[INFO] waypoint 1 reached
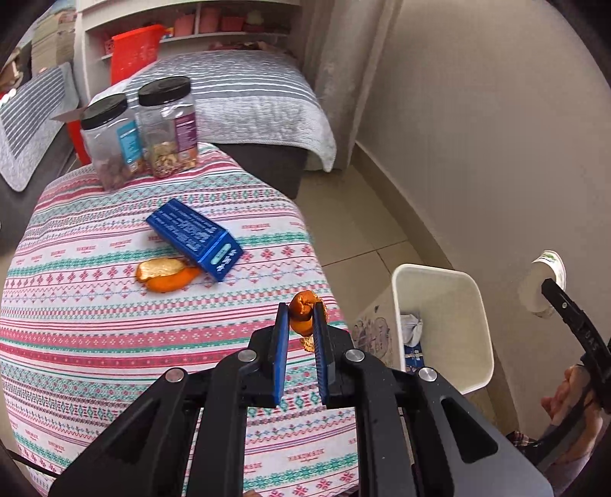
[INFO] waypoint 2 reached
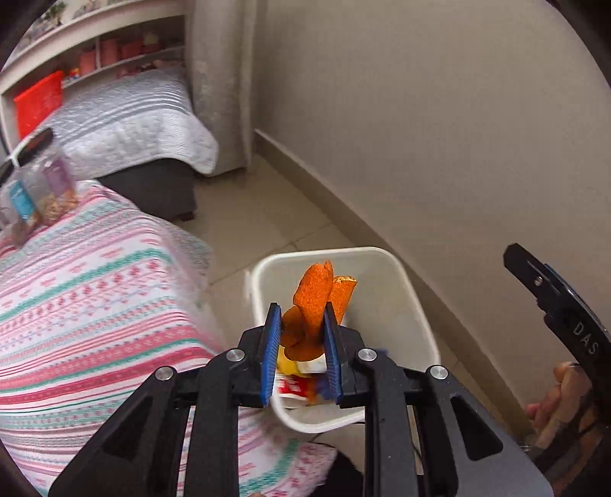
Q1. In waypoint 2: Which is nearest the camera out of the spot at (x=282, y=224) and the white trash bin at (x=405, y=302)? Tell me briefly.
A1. Should be the white trash bin at (x=405, y=302).

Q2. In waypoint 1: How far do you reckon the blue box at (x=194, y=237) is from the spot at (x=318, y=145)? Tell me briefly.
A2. About 32.6 cm.

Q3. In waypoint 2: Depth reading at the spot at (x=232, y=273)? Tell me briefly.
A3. 58.0 cm from the camera.

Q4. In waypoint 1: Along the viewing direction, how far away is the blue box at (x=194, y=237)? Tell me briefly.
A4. Roughly 26.4 cm from the viewpoint.

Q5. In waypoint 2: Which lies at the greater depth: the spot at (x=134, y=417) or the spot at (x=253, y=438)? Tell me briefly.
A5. The spot at (x=253, y=438) lies farther out.

